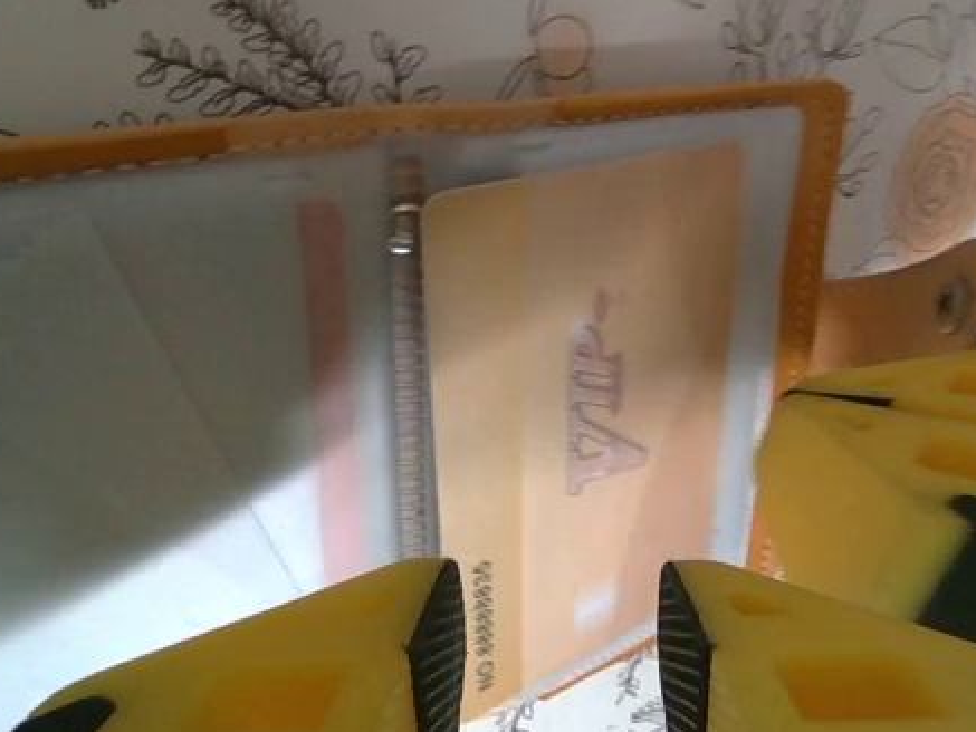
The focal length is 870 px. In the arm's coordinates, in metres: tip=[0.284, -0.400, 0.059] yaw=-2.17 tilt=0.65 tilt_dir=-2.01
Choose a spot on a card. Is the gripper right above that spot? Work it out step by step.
Card: pixel (579, 289)
Going straight down, the gripper lands at: (433, 482)
Error right in the image ~ 0.024 m
Error up in the image ~ 0.022 m
Image right, in the arm's axes = (cos(yaw), sin(yaw)) = (cos(-2.17), sin(-2.17)) = (-0.564, -0.826)
Image up, in the arm's axes = (-sin(yaw), cos(yaw)) = (0.826, -0.564)
Move = error right * image right + error up * image up = 0.024 * (-0.564, -0.826) + 0.022 * (0.826, -0.564) = (0.005, -0.032) m
Target = tip + move = (0.284, -0.400) + (0.005, -0.032) = (0.289, -0.432) m
Distance to move = sqrt(0.005**2 + (-0.032)**2) = 0.032 m
Lined up (within 0.02 m)? 0.032 >= 0.02, so no
